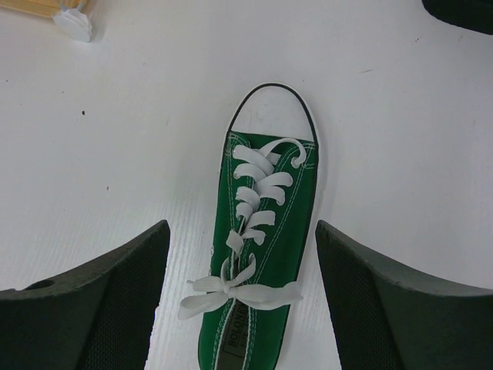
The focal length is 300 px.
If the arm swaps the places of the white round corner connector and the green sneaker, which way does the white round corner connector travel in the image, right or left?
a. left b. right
b. right

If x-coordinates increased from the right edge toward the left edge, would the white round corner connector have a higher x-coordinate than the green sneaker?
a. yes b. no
a. yes

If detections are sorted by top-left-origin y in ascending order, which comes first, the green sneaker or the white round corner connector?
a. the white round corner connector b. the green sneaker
a. the white round corner connector

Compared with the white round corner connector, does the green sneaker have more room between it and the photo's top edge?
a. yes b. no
a. yes

